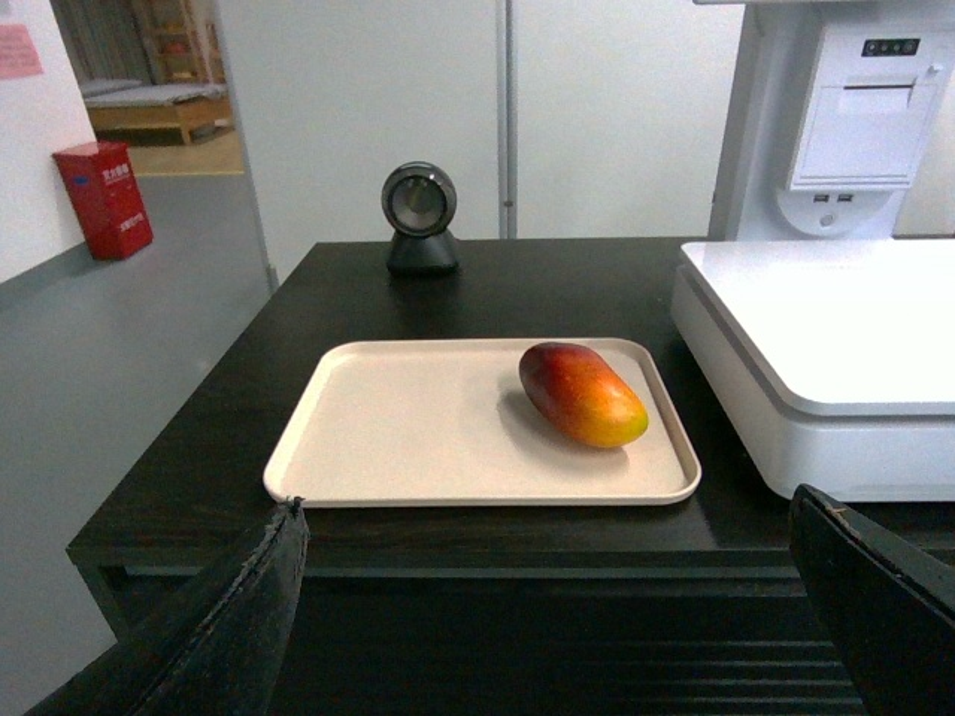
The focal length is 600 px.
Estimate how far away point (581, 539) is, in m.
0.373
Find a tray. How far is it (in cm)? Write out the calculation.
Position in the image: (403, 424)
Opposite edges: (288, 424), (679, 420)
Size in pixels = √((679 - 288)² + (424 - 420)²) = 391 px
True size ≈ 29.8 cm
Distance = focal length × true size / size in pixels = 600 × 29.8 / 391 = 45.7 cm
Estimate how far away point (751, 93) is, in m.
0.599
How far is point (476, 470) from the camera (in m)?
0.428
